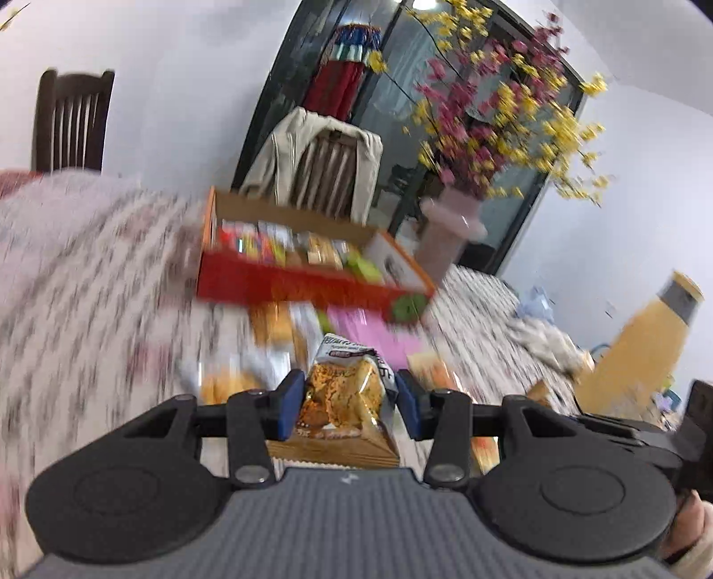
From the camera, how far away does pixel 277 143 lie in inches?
44.87

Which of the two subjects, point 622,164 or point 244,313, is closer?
point 244,313

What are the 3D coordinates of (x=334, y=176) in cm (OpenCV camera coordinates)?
(-7.1, -50.6, 135.2)

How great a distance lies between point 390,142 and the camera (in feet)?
7.738

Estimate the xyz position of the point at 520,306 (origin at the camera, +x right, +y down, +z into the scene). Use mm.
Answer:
(401, 25, 718)

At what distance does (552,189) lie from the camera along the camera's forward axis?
2.416 metres

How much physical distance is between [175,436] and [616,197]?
324.5cm

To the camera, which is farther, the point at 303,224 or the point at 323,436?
the point at 303,224

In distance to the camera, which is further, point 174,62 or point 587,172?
point 587,172

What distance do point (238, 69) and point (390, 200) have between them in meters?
1.469

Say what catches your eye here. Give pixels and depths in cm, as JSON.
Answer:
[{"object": "orange snack packet", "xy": [341, 397], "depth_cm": 12.8}]

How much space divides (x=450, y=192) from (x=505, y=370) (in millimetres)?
360

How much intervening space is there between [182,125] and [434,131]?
59.59 inches

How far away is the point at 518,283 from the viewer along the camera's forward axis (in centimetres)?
279.4

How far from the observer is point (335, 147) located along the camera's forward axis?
1290 millimetres

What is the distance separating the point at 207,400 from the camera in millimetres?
239

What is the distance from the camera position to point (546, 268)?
8.863 feet

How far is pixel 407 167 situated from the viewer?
2.398m
